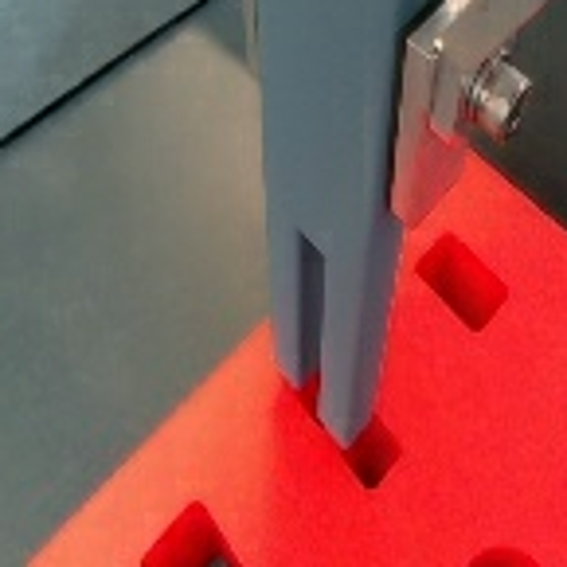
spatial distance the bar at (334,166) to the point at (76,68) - 12 in
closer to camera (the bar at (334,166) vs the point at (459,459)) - the bar at (334,166)
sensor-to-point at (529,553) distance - 8 in
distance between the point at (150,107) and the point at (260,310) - 5 in
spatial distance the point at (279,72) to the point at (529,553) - 6 in
